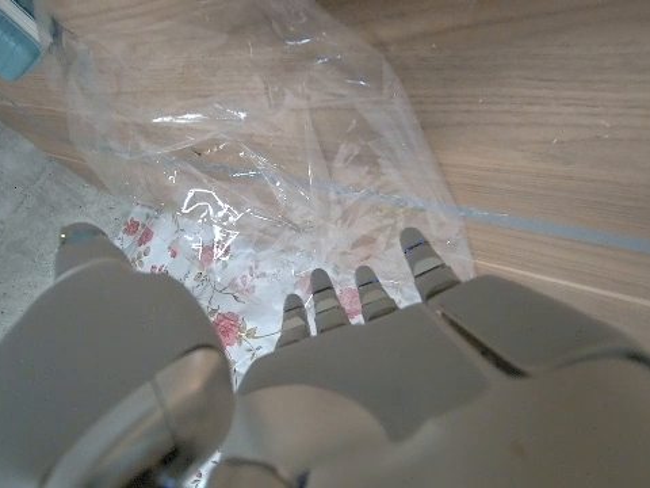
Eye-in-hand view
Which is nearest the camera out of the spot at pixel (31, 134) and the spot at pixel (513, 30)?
the spot at pixel (513, 30)

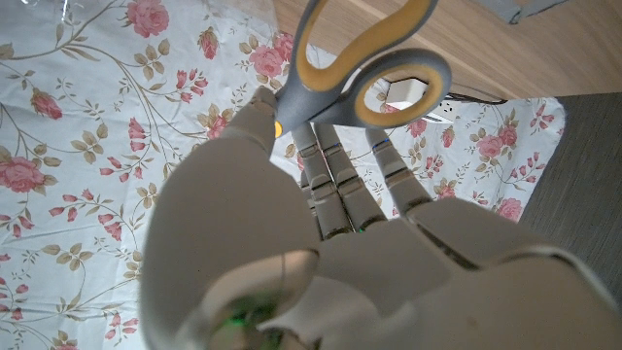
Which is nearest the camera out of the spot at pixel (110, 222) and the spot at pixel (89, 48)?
the spot at pixel (89, 48)

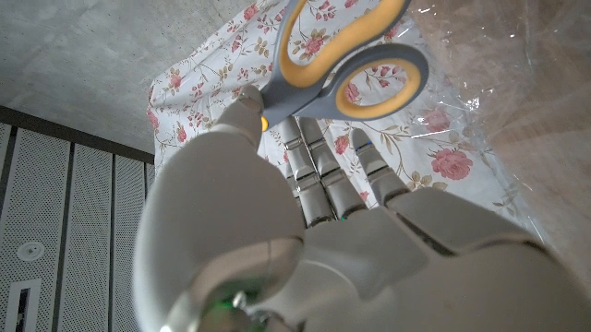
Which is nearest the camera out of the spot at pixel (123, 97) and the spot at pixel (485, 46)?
the spot at pixel (485, 46)

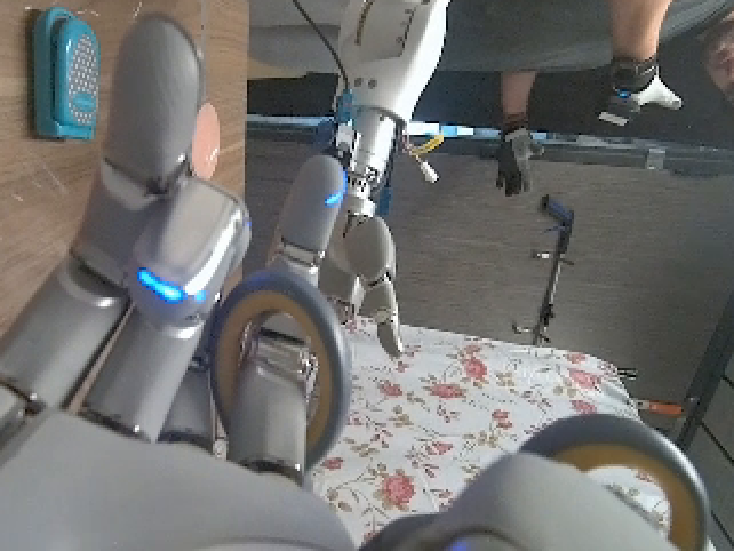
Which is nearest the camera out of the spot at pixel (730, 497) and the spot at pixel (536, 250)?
the spot at pixel (730, 497)

